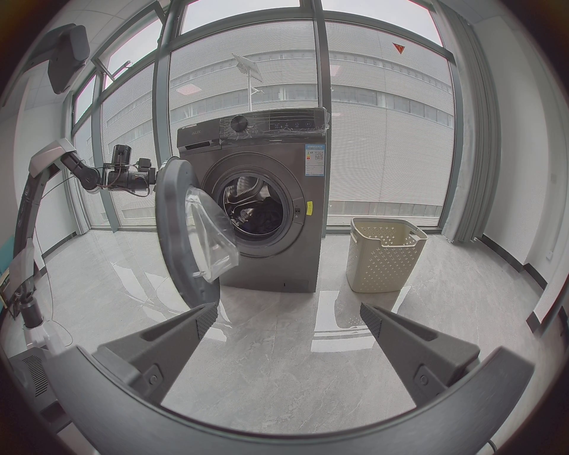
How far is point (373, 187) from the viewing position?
1222 millimetres

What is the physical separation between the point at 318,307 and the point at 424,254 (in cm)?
105.1

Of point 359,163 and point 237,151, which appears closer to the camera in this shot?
point 237,151

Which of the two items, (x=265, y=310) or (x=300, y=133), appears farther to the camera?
(x=265, y=310)

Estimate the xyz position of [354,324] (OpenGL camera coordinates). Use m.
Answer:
(0.316, -0.441, -0.588)

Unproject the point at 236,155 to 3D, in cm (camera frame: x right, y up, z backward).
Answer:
(-17.4, 26.1, -51.6)

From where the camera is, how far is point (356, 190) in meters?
1.248

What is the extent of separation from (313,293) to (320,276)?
146 millimetres

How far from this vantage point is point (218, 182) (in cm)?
57.2

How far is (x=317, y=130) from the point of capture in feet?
1.455

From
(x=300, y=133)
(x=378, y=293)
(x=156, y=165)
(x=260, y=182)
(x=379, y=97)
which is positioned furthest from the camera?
(x=156, y=165)

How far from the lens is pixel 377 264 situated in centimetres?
65.4

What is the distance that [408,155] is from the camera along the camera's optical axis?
1056mm

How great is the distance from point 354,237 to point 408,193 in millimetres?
1048

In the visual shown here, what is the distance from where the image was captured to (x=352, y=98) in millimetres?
908

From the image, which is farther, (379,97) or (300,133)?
(379,97)

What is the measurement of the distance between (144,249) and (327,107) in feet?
6.626

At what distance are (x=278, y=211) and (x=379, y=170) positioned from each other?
3.498ft

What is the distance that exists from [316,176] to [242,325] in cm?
69.8

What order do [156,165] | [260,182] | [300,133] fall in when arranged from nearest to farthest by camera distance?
1. [300,133]
2. [260,182]
3. [156,165]

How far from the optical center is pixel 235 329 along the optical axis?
59.1 centimetres

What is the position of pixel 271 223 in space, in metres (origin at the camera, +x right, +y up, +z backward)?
(-0.058, 0.015, -0.673)

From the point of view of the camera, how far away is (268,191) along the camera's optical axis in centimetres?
60.0
